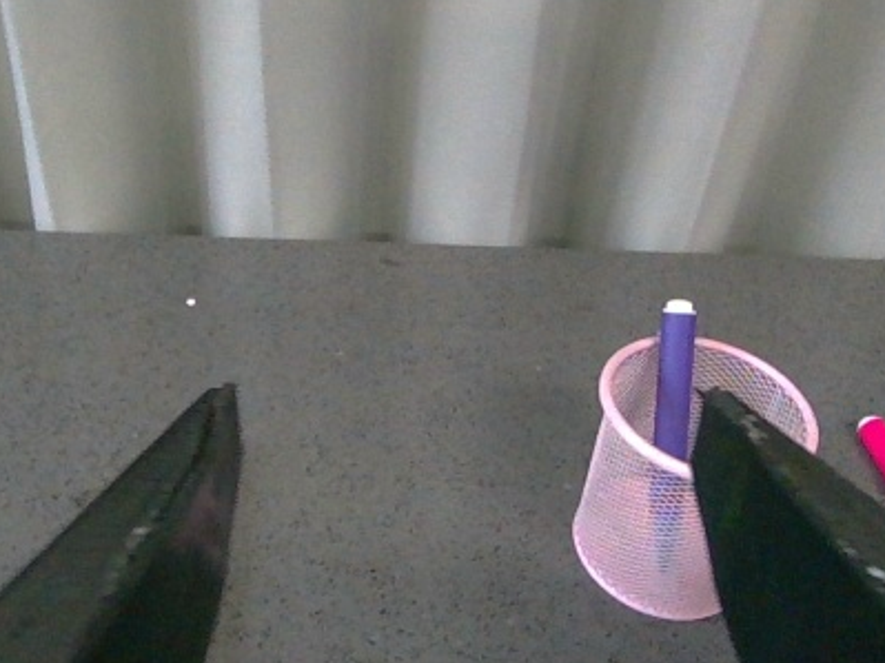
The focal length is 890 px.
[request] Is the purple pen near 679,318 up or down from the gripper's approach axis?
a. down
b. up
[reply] a
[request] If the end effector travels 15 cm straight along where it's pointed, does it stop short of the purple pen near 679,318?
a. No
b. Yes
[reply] b
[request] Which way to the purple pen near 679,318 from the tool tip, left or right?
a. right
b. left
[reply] a
